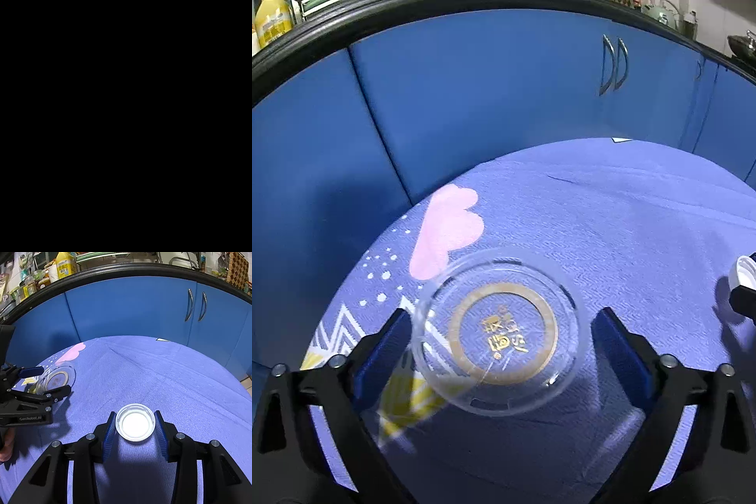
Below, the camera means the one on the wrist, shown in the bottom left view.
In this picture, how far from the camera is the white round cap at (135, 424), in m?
0.114 meters
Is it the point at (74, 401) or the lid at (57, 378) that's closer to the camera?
The point at (74, 401)
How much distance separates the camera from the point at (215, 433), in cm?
10.8 centimeters
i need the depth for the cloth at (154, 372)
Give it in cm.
18.8 centimeters
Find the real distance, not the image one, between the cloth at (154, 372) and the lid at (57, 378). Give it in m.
0.179 meters
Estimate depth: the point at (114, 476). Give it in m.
0.097 meters
